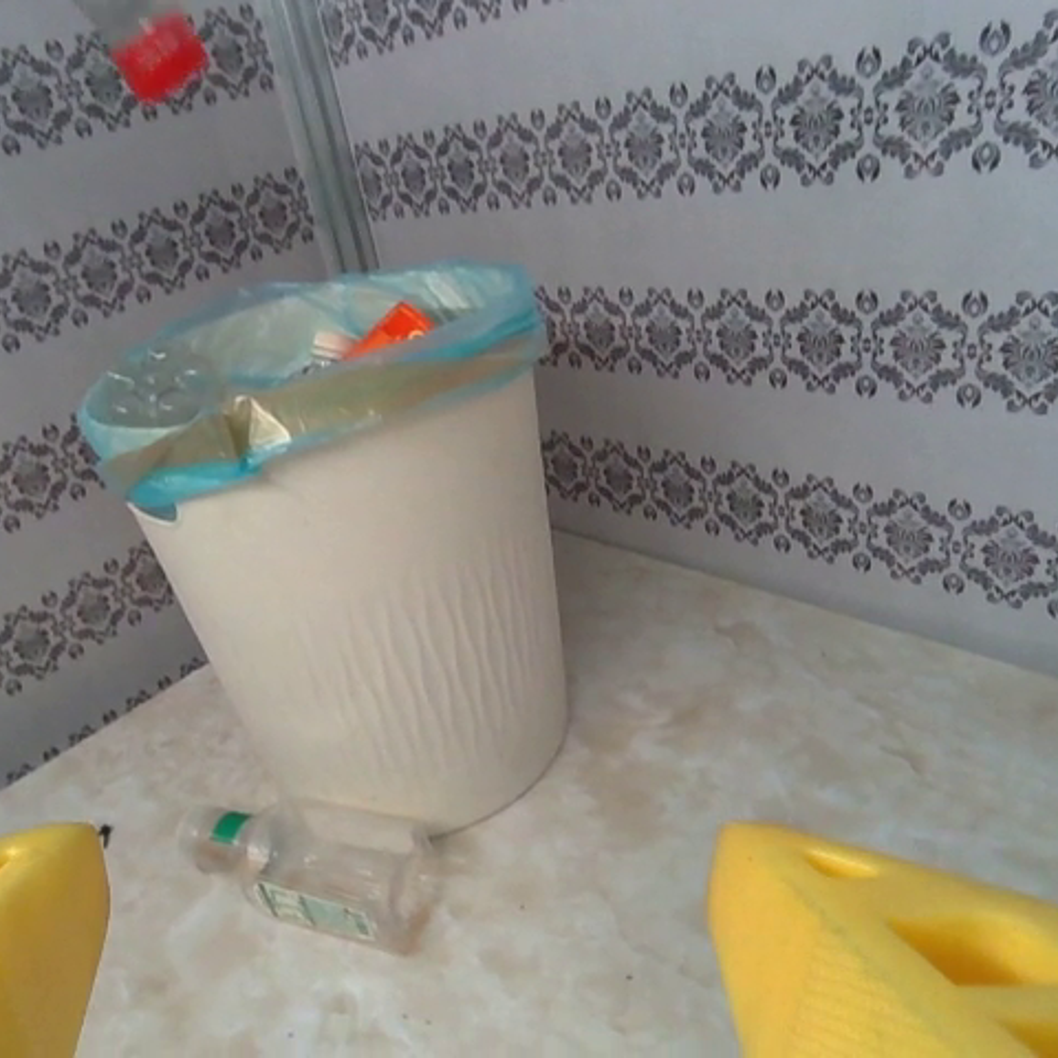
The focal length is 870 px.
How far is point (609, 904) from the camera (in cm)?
47.2
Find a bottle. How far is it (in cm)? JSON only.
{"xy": [327, 869], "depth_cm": 49.1}
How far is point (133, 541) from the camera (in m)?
0.792
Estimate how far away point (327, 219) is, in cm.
83.0
